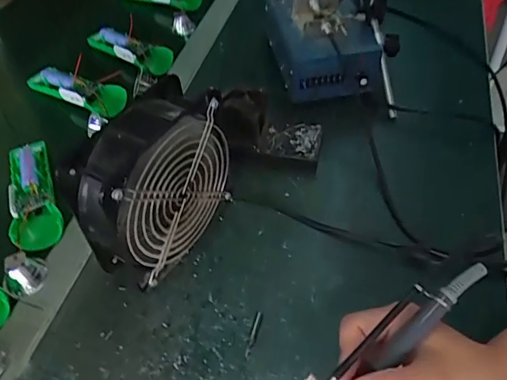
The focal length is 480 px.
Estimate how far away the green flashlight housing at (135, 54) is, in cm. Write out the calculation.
Opposite edges: (95, 32), (171, 67)
Actual size: about 10.3 cm
Size in pixels = sqrt((171 - 95)^2 + (67 - 32)^2) = 84 px
Depth = focal length * actual size / size in pixels = 480 * 10.3 / 84 = 58.9 cm
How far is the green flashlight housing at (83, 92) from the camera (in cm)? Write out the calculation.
Opposite edges: (32, 75), (125, 106)
Actual size: about 11.5 cm
Size in pixels = sqrt((125 - 32)^2 + (106 - 75)^2) = 98 px
Depth = focal length * actual size / size in pixels = 480 * 11.5 / 98 = 56.3 cm
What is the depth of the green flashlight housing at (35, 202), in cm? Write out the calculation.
Opposite edges: (17, 147), (42, 250)
Actual size: about 10.9 cm
Size in pixels = sqrt((42 - 17)^2 + (250 - 147)^2) = 106 px
Depth = focal length * actual size / size in pixels = 480 * 10.9 / 106 = 49.4 cm
